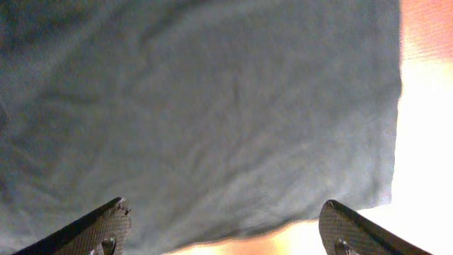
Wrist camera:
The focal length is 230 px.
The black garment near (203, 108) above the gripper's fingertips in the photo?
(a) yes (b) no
a
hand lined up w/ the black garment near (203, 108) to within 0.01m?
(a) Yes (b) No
b
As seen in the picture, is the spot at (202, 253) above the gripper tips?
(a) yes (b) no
b
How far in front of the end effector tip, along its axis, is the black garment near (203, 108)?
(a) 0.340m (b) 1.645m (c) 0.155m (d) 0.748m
c
